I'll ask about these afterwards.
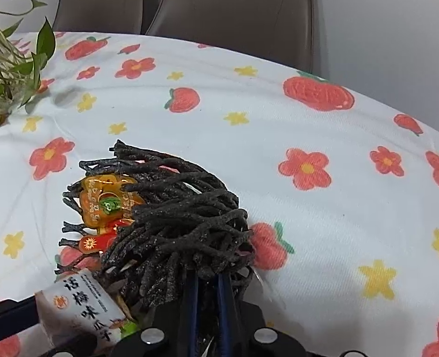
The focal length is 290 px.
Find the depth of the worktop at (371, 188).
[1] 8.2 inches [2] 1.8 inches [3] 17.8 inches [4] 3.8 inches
[1] 8.2 inches
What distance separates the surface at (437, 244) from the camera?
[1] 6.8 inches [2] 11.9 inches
[1] 6.8 inches
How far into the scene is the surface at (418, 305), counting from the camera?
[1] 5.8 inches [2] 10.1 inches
[1] 5.8 inches
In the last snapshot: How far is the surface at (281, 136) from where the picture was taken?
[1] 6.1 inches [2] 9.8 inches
[2] 9.8 inches
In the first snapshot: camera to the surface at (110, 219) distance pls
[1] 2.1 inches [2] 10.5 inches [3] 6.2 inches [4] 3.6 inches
[3] 6.2 inches
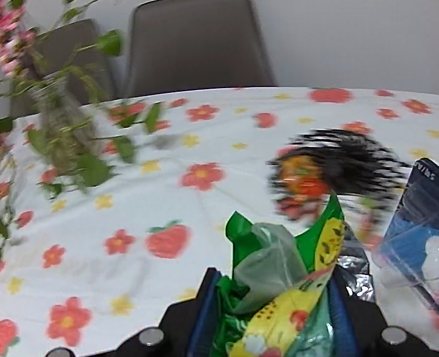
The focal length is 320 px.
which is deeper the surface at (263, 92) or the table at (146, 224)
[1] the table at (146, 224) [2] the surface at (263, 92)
[2] the surface at (263, 92)
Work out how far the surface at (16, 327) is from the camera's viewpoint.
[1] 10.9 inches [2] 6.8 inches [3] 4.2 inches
[1] 10.9 inches
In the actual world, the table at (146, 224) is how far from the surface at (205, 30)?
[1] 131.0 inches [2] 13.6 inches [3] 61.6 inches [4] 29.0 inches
[4] 29.0 inches
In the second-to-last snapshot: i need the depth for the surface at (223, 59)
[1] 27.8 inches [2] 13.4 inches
[2] 13.4 inches
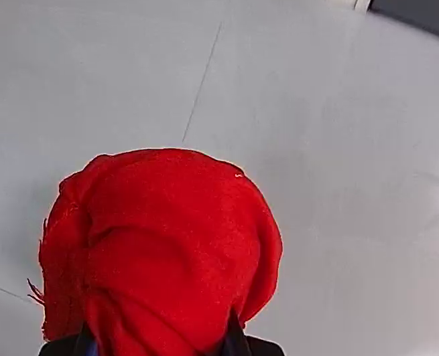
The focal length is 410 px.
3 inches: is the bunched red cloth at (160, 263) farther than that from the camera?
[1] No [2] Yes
[2] Yes
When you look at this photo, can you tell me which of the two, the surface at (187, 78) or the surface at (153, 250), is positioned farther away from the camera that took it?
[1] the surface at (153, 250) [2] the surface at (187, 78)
[2] the surface at (187, 78)
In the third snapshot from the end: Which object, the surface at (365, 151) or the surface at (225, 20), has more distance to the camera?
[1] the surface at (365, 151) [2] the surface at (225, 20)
[2] the surface at (225, 20)
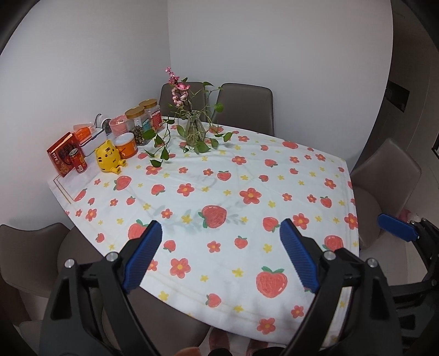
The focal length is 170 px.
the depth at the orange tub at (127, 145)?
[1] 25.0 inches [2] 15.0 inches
[1] 25.0 inches
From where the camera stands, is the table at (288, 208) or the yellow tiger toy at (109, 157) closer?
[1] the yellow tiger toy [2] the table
[2] the table
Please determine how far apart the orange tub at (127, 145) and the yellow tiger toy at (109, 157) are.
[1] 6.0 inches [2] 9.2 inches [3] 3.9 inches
[3] 3.9 inches
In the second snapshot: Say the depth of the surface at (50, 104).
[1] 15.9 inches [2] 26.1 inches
[1] 15.9 inches
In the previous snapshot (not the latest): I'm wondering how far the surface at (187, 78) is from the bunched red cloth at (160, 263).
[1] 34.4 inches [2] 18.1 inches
[1] 34.4 inches
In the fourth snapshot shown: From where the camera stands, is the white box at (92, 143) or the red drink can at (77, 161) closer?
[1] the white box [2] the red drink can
[2] the red drink can
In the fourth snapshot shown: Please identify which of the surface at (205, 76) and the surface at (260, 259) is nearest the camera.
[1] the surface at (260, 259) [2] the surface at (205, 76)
[1] the surface at (260, 259)
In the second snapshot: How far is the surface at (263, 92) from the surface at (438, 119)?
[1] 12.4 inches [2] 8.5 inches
[1] 12.4 inches
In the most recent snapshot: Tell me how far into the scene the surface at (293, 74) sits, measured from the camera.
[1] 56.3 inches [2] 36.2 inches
[2] 36.2 inches
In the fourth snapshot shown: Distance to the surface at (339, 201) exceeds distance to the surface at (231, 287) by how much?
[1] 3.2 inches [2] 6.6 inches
[2] 6.6 inches
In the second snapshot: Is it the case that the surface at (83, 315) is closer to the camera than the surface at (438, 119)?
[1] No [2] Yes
[2] Yes
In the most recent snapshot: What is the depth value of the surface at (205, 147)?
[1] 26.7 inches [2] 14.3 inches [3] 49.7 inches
[1] 26.7 inches
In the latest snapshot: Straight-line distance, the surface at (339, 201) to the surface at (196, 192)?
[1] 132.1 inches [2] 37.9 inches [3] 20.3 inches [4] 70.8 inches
[3] 20.3 inches
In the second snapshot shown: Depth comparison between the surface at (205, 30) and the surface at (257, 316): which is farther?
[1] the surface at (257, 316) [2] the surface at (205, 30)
[2] the surface at (205, 30)
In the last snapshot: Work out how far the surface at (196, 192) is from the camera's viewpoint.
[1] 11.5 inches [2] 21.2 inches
[2] 21.2 inches
